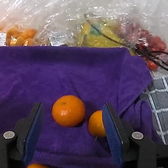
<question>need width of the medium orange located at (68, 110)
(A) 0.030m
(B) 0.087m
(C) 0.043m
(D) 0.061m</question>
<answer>C</answer>
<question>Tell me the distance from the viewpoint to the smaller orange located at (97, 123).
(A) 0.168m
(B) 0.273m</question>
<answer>A</answer>
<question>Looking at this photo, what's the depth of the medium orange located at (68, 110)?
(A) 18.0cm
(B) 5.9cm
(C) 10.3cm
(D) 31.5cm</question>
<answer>A</answer>
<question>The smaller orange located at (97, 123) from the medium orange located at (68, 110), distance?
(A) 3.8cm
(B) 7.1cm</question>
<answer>A</answer>
